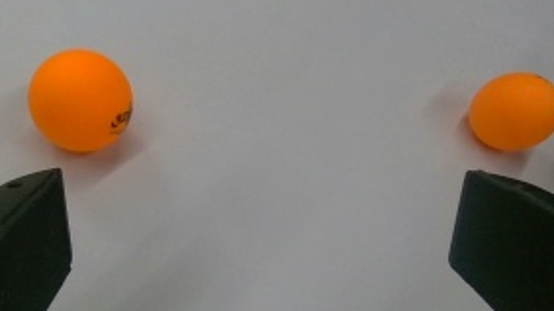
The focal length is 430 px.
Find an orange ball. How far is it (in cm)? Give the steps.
Location: (79, 88)
Edges: (28, 100), (132, 100)
Span in the image = 132 - 28 = 104 px
Physical span: about 3.9 cm
Depth = focal length * physical span / span in the image = 430 * 3.9 / 104 = 16.1 cm
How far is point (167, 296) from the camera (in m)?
0.157
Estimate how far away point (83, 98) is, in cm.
15.6
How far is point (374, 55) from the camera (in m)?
0.255
